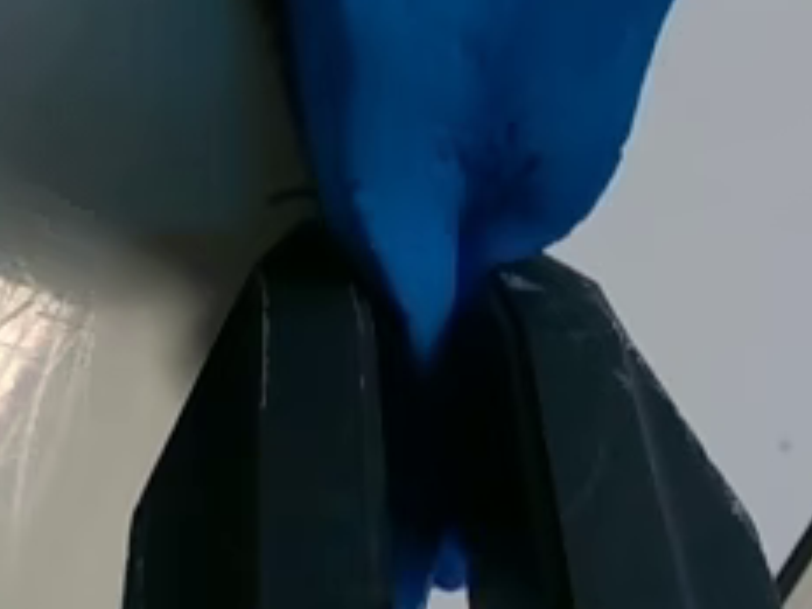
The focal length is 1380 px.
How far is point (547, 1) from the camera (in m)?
0.112
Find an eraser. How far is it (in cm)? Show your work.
Location: (484, 22)
Opposite edges: (288, 79), (648, 61)
Span in pixels = √((648 - 288)² + (79 - 61)²) = 360 px
True span ≈ 3.0 cm
Depth = focal length · true span / span in pixels = 1380 · 3.0 / 360 = 11.5 cm
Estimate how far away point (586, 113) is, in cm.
11.5
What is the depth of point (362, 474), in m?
0.092
